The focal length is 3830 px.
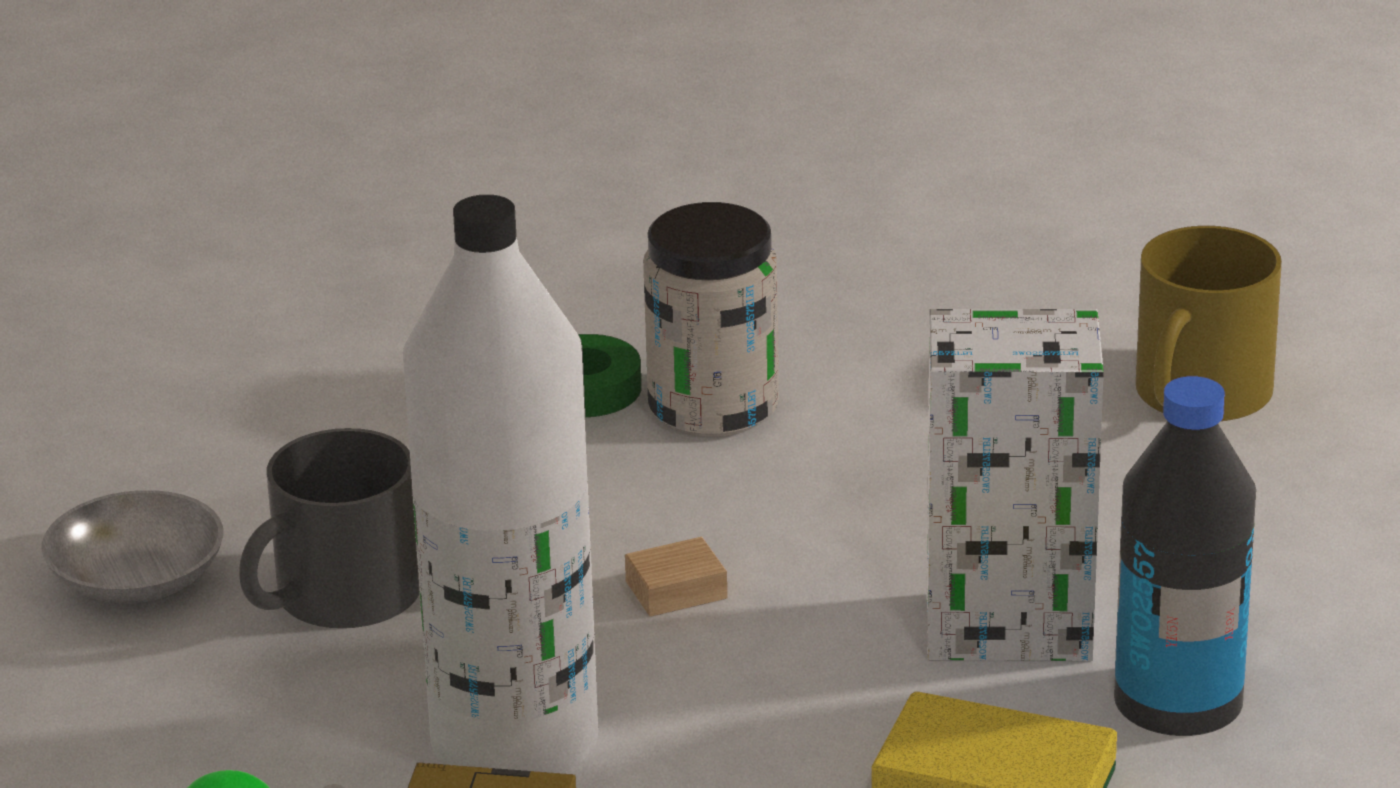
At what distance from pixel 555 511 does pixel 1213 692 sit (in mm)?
360

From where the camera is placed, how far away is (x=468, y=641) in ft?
6.317

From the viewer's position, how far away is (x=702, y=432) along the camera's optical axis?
224.6cm

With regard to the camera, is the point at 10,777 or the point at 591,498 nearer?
the point at 10,777

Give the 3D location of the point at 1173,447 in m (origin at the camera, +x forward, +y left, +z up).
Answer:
(1.925, -0.238, -0.027)

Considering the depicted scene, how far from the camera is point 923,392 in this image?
2.293 m

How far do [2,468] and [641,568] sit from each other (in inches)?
15.94

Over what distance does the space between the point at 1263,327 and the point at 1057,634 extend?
0.960ft

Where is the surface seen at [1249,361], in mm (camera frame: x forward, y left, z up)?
(2242, -321, 19)

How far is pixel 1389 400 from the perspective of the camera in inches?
89.49

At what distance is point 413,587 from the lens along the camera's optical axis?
6.914 feet

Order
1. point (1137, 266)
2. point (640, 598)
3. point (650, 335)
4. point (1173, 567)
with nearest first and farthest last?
1. point (1173, 567)
2. point (640, 598)
3. point (650, 335)
4. point (1137, 266)

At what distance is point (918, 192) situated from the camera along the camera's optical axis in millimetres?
2511

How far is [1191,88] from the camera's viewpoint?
2633 millimetres

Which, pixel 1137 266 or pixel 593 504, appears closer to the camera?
pixel 593 504

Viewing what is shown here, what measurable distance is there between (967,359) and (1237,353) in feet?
1.049

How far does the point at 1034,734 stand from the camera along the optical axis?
1952 mm

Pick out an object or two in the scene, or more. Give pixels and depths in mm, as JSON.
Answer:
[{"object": "mug", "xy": [337, 530], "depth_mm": 2059}]
